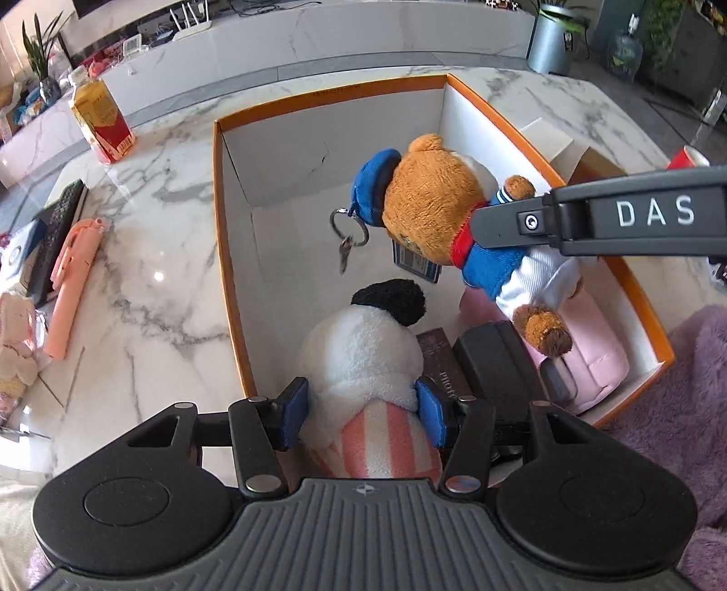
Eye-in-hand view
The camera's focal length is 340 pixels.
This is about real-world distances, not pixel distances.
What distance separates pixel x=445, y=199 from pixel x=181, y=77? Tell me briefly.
Around 1815 mm.
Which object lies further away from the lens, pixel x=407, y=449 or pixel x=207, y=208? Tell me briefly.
That would be pixel x=207, y=208.
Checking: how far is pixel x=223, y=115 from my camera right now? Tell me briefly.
Approximately 439 mm.
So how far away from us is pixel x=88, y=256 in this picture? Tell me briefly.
It's 303 mm away.
